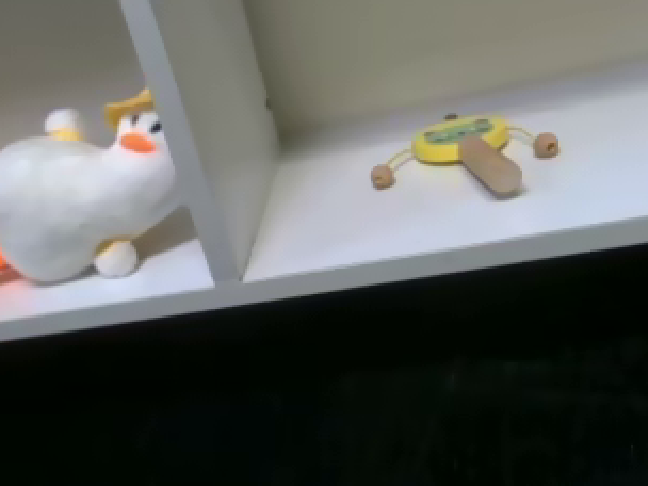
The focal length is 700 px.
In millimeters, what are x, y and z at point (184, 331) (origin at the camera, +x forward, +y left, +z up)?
(418, 86, -54)

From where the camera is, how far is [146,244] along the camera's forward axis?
368 millimetres

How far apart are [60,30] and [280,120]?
0.505 ft

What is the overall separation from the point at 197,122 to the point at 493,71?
0.246 metres

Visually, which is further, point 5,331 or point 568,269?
point 568,269

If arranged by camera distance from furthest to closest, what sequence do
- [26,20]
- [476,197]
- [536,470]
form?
1. [26,20]
2. [476,197]
3. [536,470]

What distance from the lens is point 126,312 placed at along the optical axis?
0.325 metres

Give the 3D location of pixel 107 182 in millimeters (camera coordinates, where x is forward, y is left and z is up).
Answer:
(330, 105, 30)

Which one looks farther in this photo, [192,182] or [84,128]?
[84,128]

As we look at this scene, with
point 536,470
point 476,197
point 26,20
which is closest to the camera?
point 536,470

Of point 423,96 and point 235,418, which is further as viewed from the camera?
point 423,96

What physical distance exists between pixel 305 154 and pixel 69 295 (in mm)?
175

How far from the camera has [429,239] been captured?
1.038ft

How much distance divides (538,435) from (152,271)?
192mm

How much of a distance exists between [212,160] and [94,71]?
0.181 meters

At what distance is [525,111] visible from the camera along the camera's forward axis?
0.431m

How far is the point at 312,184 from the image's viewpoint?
0.398m

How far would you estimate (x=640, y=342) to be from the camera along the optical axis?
0.336 meters

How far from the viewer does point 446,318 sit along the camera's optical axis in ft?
1.240

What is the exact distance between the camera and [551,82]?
46.5cm

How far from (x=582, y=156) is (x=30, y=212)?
10.77 inches

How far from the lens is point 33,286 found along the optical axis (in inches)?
13.86

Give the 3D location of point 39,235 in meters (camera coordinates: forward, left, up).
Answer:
(0.332, 0.141, 0.004)
